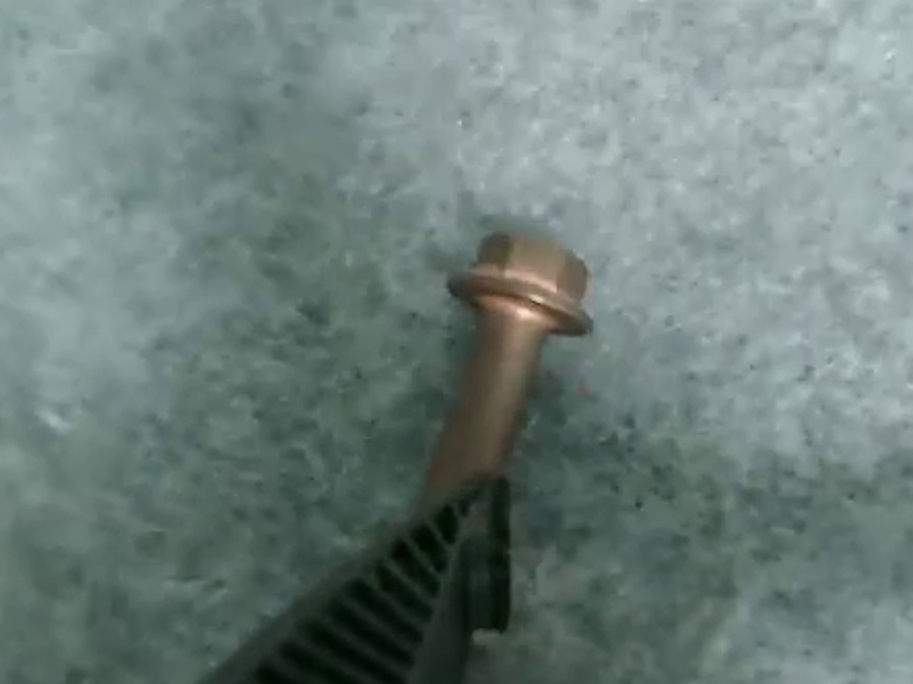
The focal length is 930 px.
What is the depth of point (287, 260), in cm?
13.9
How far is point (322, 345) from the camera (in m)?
0.135
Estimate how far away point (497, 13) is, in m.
0.150
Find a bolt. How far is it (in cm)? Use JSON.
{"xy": [499, 378], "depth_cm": 12.4}
